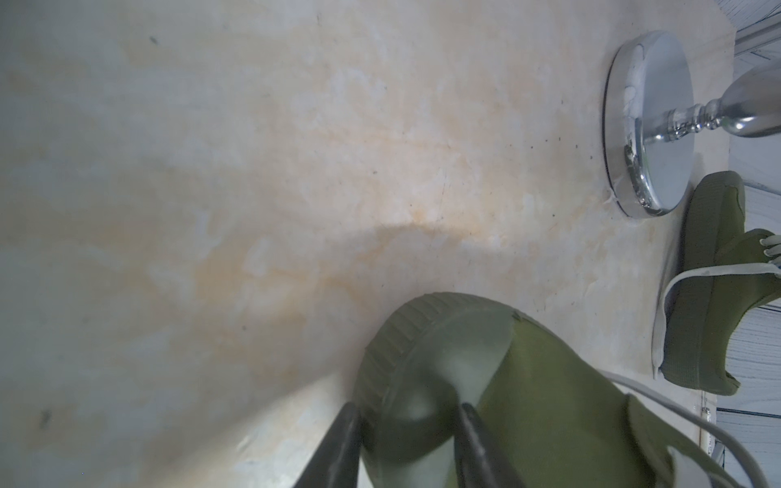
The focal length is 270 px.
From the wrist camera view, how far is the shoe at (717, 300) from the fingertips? 382 mm
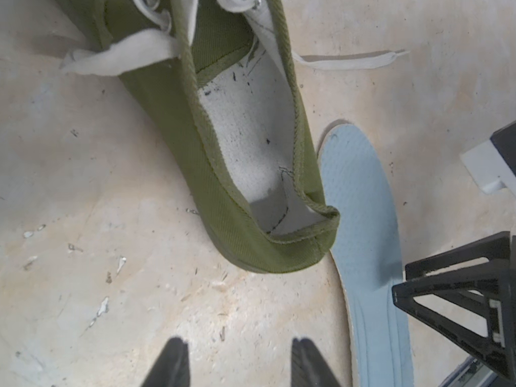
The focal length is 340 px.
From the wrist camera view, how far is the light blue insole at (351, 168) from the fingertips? 207 mm
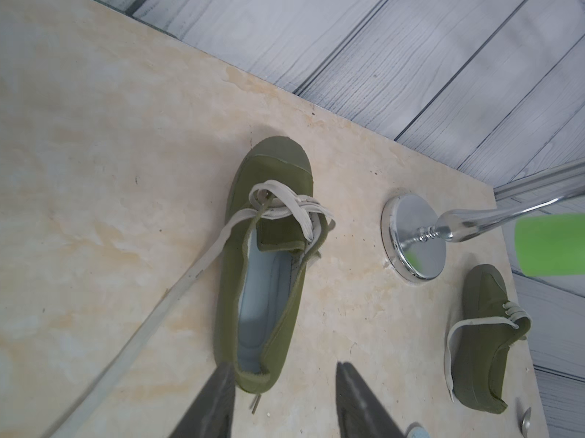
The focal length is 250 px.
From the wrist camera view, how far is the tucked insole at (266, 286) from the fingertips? 162 mm
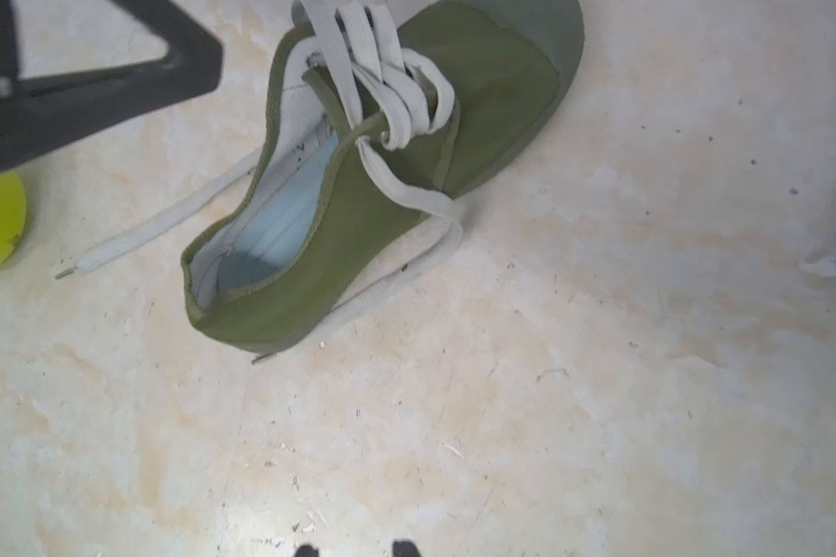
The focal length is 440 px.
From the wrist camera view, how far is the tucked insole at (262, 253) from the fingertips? 189 mm
